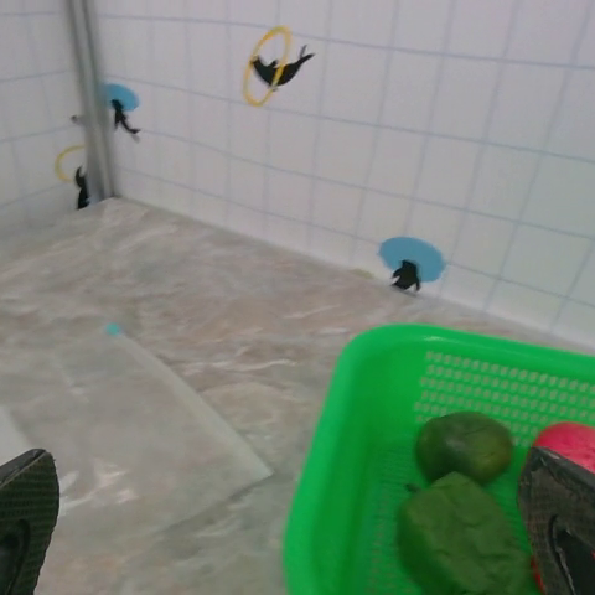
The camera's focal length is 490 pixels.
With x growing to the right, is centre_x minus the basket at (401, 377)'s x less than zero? yes
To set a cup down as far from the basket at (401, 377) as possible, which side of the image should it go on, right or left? left
